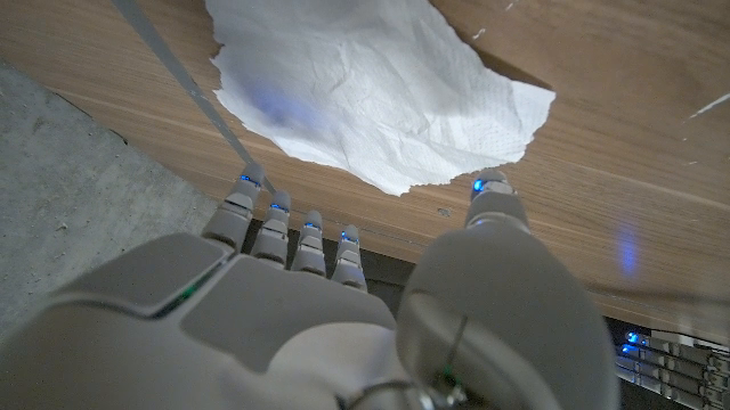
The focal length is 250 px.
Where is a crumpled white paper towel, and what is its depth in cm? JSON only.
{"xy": [365, 84], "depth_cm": 15.9}
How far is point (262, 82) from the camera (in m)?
0.184
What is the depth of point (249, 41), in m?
0.154
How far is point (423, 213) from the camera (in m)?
0.354
